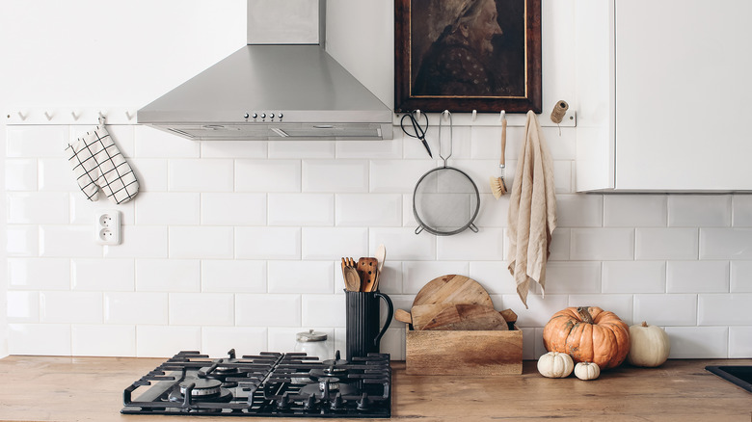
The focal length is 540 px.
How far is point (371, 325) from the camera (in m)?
1.640
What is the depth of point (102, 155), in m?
1.767
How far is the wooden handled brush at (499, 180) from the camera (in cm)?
172.3
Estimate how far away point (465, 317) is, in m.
1.640
